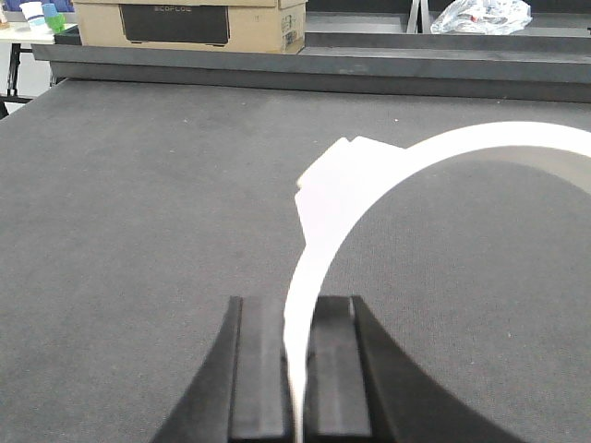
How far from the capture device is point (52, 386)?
44.2 cm

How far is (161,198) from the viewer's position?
704 millimetres

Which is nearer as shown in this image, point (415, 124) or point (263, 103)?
point (415, 124)

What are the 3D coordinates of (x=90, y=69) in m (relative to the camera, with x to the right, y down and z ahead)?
(-0.499, -0.334, 1.118)

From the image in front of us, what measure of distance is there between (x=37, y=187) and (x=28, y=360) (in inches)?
14.20

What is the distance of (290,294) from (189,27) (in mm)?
1062

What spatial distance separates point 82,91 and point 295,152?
0.60 metres

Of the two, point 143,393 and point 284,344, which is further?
point 143,393

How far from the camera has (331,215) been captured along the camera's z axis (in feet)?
0.37

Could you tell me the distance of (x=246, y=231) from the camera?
0.64 m

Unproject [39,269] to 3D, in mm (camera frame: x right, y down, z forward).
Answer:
(-321, 78, 578)

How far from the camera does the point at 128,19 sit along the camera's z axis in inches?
41.75

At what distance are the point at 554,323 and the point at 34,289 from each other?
586mm

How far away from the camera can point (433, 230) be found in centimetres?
62.0

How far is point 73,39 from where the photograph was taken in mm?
1167

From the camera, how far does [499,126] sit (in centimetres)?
11.6

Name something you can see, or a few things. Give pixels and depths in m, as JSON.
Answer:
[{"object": "crumpled plastic bag", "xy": [480, 14], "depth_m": 1.491}]
